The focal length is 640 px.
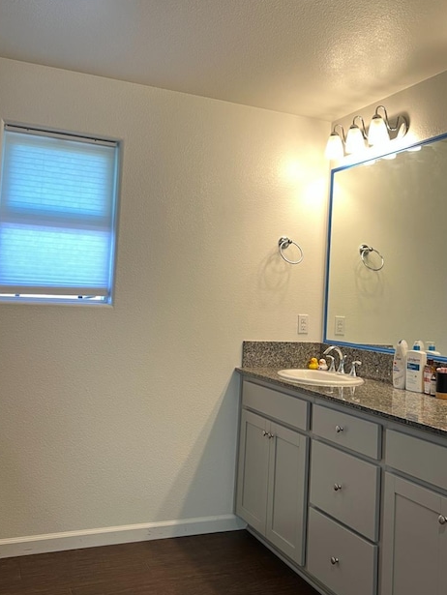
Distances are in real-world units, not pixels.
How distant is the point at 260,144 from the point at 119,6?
135 centimetres

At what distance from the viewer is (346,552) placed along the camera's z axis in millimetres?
2549

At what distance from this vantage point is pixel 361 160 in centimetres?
351

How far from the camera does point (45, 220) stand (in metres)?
3.23

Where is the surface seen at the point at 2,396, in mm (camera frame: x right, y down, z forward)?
(-1050, 466, 3127)

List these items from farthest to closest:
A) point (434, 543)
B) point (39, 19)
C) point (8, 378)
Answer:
point (8, 378) → point (39, 19) → point (434, 543)

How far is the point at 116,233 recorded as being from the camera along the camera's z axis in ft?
10.9

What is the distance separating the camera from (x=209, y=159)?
3.49m

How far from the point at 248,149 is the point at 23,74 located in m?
1.24

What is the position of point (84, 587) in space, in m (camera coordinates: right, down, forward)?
(-0.59, 1.24, 2.86)

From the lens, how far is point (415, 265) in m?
3.12

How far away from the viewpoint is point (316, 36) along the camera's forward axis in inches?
102

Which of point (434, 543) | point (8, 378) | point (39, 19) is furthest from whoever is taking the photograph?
point (8, 378)

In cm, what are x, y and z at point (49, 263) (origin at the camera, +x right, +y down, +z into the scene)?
(-87, -17, 325)

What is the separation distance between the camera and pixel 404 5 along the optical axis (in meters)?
2.28

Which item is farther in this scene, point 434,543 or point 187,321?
point 187,321

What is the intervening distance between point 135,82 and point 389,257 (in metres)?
1.62

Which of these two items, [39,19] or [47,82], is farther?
[47,82]

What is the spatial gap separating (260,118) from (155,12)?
124cm

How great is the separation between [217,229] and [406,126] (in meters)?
1.14

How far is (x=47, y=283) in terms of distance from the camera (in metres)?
3.25

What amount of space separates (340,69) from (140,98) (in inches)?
42.0

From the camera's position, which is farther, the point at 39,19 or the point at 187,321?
the point at 187,321
